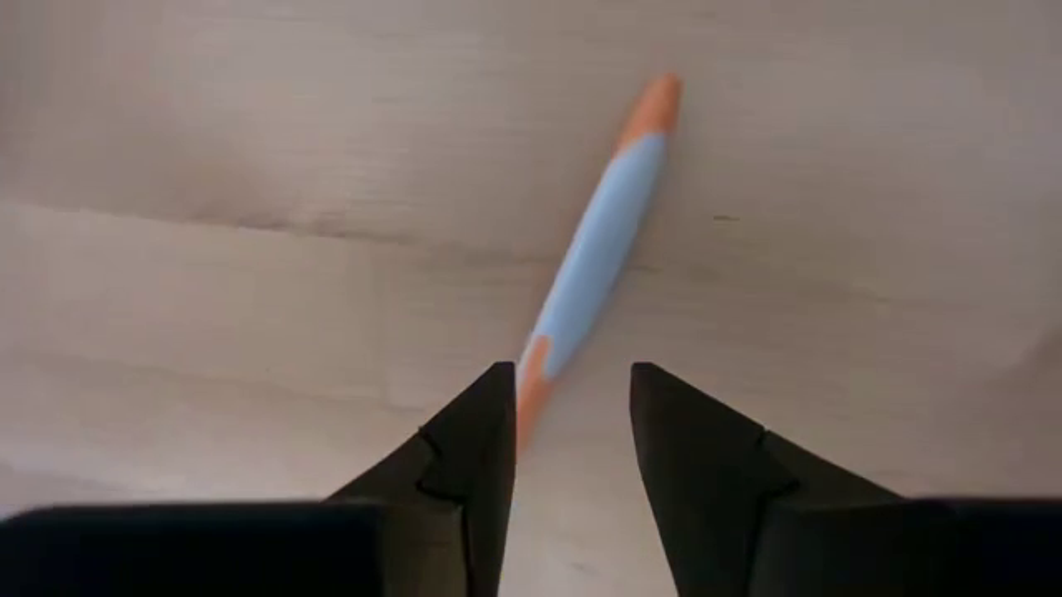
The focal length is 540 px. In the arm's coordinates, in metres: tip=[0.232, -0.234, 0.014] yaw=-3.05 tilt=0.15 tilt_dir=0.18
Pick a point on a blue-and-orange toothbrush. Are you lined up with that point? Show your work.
Blue-and-orange toothbrush: pixel (599, 232)
Spot straight below the gripper: (586, 331)
Offset right in the image ≈ 0.001 m
Offset up in the image ≈ 0.025 m
Image right, in the arm's axes = (cos(yaw), sin(yaw)) = (cos(-3.05), sin(-3.05)) = (-0.996, -0.091)
Image up, in the arm's axes = (-sin(yaw), cos(yaw)) = (0.091, -0.996)
Move = offset right · image right + offset up · image up = 0.001 · (-0.996, -0.091) + 0.025 · (0.091, -0.996) = (0.001, -0.025) m
Goal = tip + move = (0.232, -0.234) + (0.001, -0.025) = (0.233, -0.259) m
Distance to move = √(0.001² + (-0.025)²) = 0.025 m
Lined up (within 0.02 m)? 0.025 ≥ 0.02, so no
